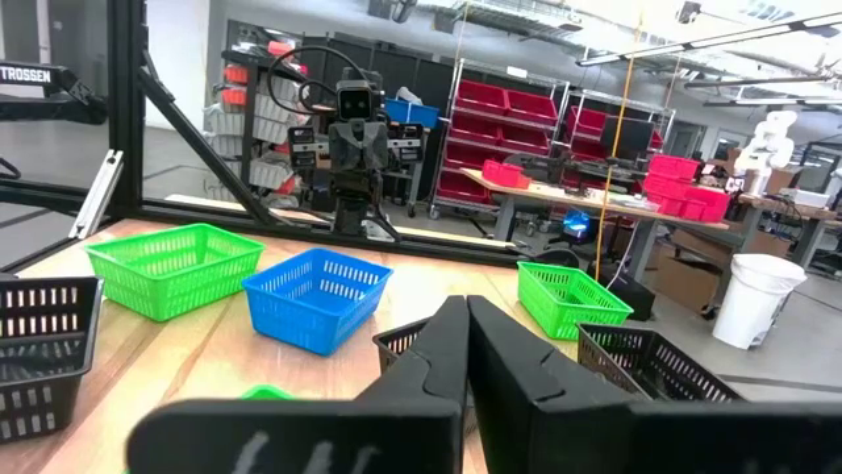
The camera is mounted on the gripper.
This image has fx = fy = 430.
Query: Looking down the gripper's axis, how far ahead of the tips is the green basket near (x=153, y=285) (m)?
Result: about 0.263 meters
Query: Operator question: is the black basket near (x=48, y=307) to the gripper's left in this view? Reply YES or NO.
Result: YES
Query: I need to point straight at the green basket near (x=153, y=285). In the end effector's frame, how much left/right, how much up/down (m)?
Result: left: 0.266 meters / down: 0.123 meters
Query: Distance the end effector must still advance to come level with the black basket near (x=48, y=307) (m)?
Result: about 0.221 meters
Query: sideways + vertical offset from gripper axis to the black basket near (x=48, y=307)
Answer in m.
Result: left: 0.332 meters / down: 0.124 meters
